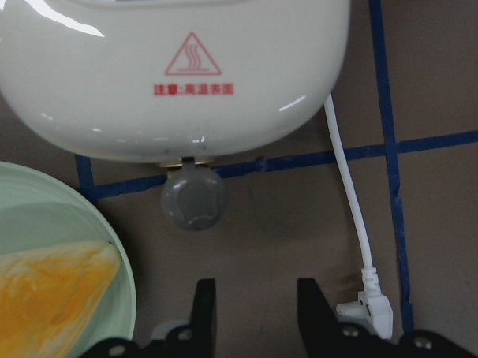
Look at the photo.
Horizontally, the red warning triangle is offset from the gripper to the left.
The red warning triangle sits 4.6 inches from the camera.
